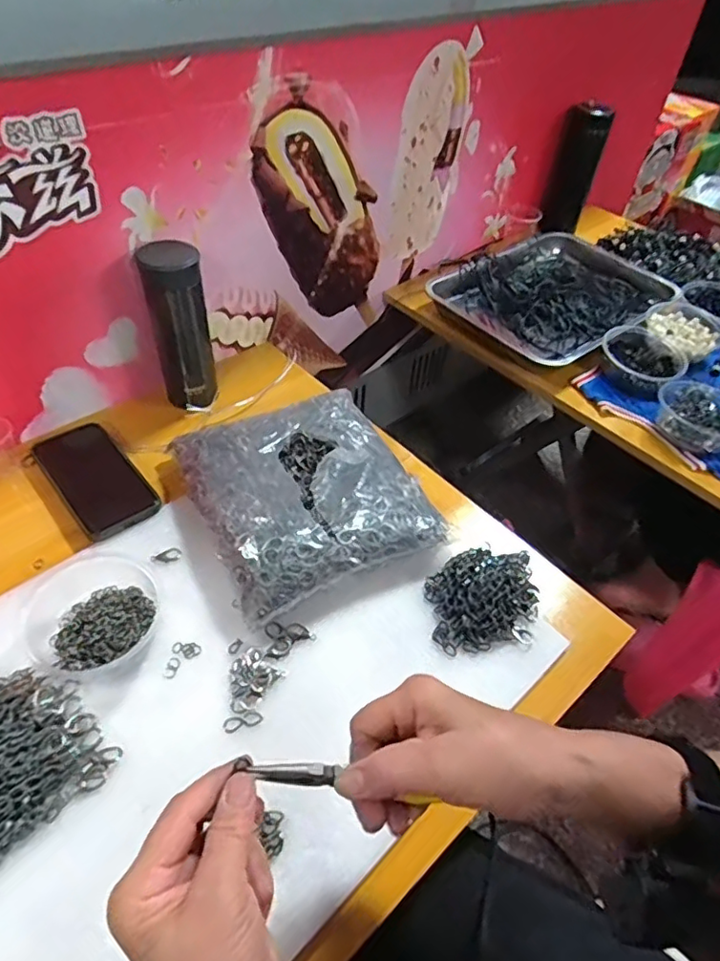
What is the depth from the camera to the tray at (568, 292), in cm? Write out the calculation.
Edge pixels: (426, 286), (679, 291)
True span parallel to the image plane ≈ 41.9 cm
Apparent span = √((679 - 426)² + (291 - 286)²) = 253 px
Focal length ≈ 570 px
Distance = focal length × true span / apparent span = 570 × 41.9 / 253 = 94.4 cm
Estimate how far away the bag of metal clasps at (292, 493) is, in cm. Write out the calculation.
Edge pixels: (241, 607), (442, 516)
True span parallel to the image plane ≈ 23.5 cm
Apparent span = √((442 - 241)² + (607 - 516)²) = 221 px
Distance = focal length × true span / apparent span = 570 × 23.5 / 221 = 60.6 cm
